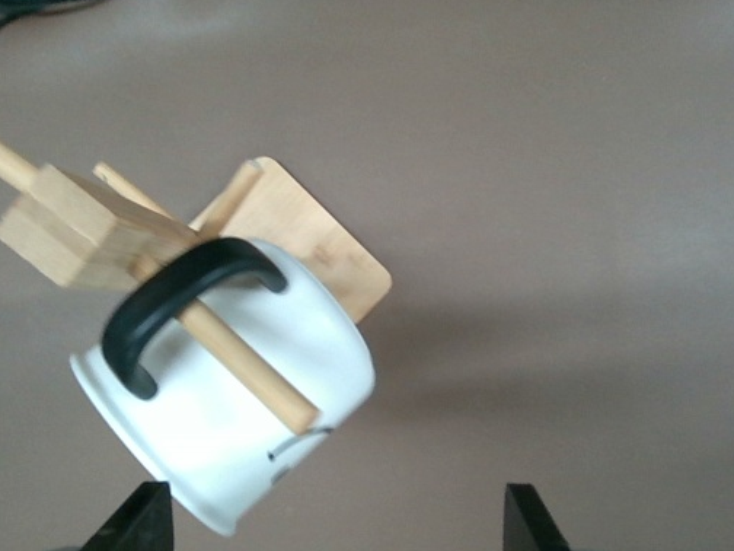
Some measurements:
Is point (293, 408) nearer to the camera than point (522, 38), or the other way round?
Point (293, 408).

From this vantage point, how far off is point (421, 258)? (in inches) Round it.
20 inches.

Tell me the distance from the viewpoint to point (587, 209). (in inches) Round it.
20 inches.

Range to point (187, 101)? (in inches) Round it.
20 inches.

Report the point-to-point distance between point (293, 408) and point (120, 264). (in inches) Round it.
3 inches.

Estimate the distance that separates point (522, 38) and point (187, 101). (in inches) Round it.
12 inches.

